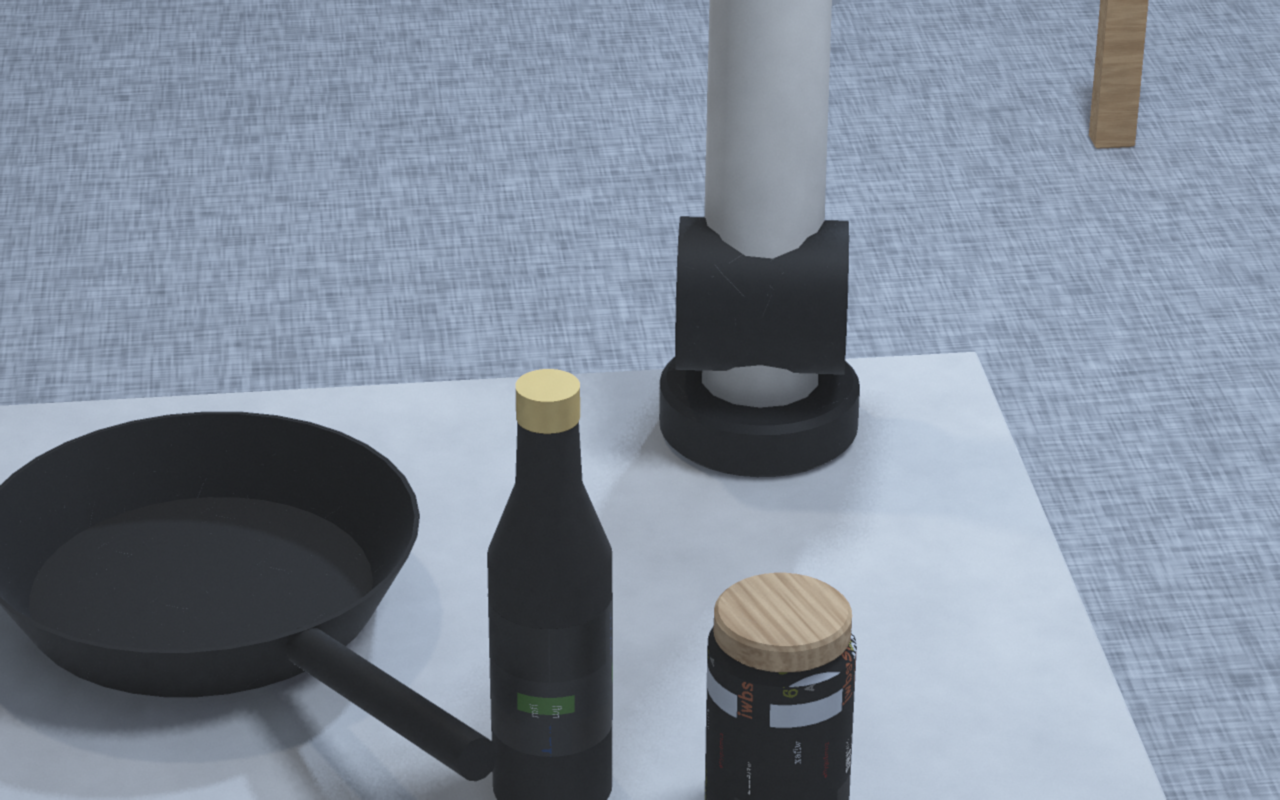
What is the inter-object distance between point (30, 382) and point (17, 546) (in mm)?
1782

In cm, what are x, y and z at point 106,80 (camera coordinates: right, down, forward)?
(-70.5, -42.2, 414.7)

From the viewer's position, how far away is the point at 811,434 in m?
1.81

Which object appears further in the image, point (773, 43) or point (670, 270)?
point (670, 270)

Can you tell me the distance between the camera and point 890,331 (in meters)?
3.57

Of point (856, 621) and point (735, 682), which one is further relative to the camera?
point (856, 621)

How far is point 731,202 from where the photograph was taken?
178.1 centimetres

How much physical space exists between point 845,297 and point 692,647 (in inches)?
9.19

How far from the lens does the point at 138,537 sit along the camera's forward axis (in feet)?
5.75

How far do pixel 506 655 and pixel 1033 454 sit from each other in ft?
6.24

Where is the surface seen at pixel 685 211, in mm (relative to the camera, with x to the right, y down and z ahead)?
(55, -230, 3827)

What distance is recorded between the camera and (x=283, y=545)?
1.75m

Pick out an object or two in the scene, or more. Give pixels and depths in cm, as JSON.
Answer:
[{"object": "pan", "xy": [219, 563], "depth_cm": 173.2}, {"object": "jar", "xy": [780, 691], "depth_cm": 146.9}]

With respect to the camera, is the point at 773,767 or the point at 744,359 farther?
the point at 744,359

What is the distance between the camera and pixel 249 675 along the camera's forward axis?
63.85 inches

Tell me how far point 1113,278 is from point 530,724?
2.27 m

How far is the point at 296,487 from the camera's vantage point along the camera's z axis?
1782 mm

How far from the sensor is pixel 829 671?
1.48 meters
